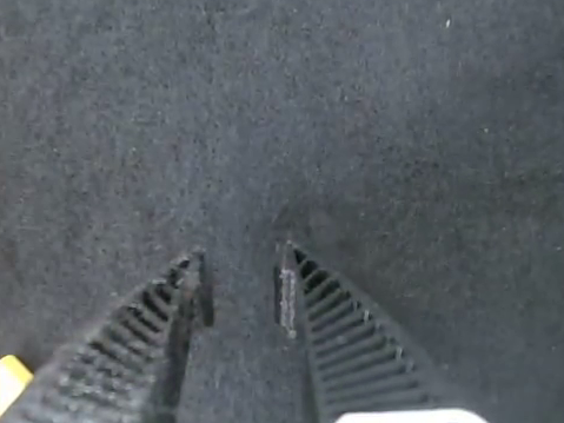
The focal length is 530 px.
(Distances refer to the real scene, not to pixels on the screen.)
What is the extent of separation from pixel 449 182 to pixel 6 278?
0.415 feet

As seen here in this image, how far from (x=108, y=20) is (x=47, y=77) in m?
0.023

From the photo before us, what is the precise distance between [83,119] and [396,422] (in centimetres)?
11.3

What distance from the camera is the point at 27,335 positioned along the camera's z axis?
0.148 metres

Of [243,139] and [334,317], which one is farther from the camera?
[243,139]

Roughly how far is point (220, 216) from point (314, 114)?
0.039 meters

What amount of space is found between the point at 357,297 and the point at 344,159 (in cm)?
5.1

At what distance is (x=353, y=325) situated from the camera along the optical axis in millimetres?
102

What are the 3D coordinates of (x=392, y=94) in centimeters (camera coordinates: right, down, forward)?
(3.1, -3.2, 15.0)

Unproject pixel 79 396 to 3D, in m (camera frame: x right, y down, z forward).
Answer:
(-0.032, 0.029, 0.084)

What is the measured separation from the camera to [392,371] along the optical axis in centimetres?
9.2

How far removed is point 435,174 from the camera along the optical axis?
0.151m

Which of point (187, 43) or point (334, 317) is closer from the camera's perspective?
point (334, 317)

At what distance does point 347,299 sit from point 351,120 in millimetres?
59

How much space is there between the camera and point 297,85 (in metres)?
0.149

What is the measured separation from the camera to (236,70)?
0.148m

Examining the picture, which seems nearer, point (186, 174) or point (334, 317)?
point (334, 317)

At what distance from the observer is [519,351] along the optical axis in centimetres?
15.4

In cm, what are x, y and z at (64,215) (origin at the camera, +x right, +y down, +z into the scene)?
(-6.1, 0.1, 14.7)

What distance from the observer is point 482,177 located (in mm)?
152

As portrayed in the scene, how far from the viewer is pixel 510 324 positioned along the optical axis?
15.3 cm
